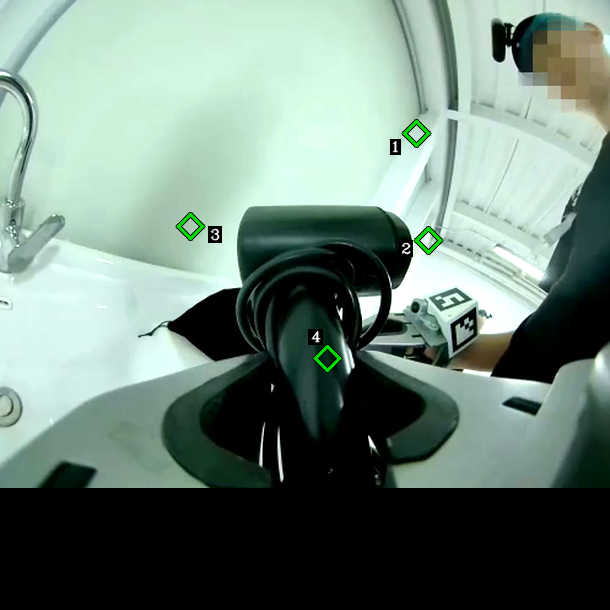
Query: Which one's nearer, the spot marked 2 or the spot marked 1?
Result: I'd say the spot marked 1.
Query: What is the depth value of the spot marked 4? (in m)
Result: Maybe 0.08 metres.
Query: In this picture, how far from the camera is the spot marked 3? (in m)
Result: Looks like 0.49 metres.
